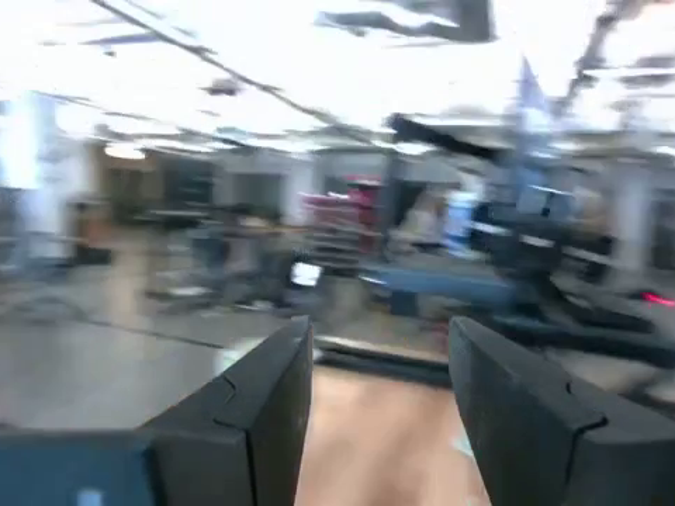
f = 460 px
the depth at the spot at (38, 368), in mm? That's 2512 mm.
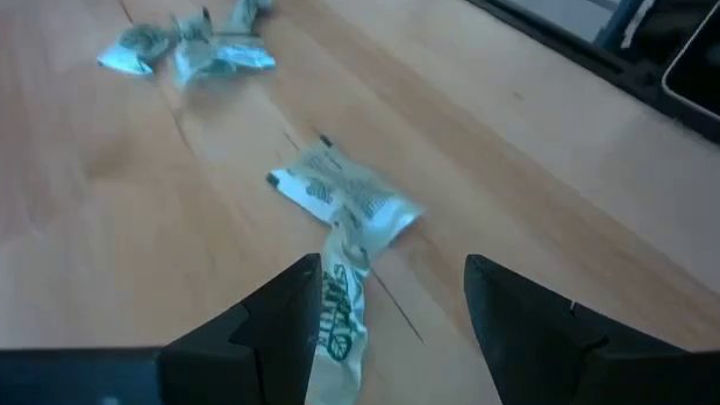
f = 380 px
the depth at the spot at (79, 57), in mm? That's 222 mm.
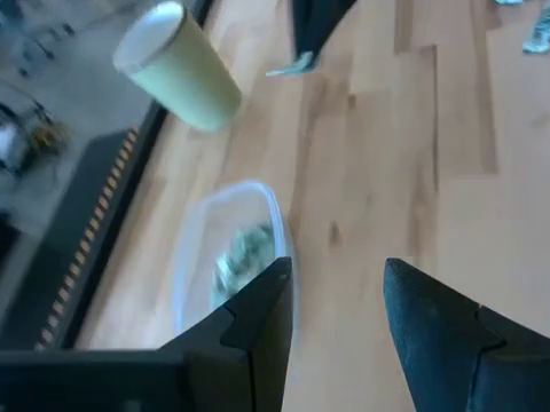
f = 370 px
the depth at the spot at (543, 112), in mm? That's 265 mm.
